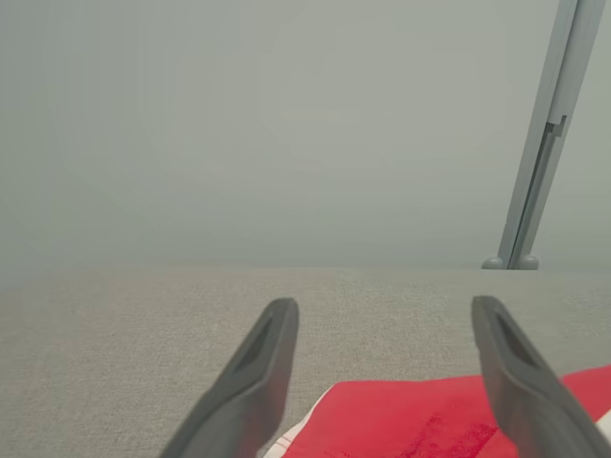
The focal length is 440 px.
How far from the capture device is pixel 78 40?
65.3 cm

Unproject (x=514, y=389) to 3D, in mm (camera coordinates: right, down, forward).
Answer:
(37, 29, 70)

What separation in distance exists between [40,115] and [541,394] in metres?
0.77

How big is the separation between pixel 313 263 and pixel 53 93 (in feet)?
1.45

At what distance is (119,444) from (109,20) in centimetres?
55.6

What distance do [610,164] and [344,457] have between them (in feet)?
2.45

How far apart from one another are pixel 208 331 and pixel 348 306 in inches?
4.87

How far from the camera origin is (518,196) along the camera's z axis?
0.73m

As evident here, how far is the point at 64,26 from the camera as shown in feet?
2.12

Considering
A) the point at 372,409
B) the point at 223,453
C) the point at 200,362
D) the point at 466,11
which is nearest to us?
the point at 223,453

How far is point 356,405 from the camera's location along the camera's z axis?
25.9cm

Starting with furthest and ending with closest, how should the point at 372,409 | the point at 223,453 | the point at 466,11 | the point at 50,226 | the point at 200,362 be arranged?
the point at 50,226, the point at 466,11, the point at 200,362, the point at 372,409, the point at 223,453

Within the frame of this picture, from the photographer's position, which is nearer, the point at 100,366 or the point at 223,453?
the point at 223,453

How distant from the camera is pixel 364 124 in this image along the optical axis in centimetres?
69.2

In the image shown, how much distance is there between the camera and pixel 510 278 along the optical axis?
45.9 cm

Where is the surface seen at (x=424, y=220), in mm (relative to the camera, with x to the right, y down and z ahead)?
(209, -15, 756)

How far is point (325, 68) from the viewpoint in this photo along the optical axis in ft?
2.17

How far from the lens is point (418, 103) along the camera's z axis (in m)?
0.68

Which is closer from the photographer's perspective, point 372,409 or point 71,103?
point 372,409

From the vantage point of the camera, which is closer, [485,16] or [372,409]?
[372,409]

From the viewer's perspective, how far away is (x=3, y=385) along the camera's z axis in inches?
13.26

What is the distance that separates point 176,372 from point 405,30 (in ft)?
1.79

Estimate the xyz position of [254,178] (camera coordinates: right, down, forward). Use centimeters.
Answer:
(-7.6, -7.8, 73.0)
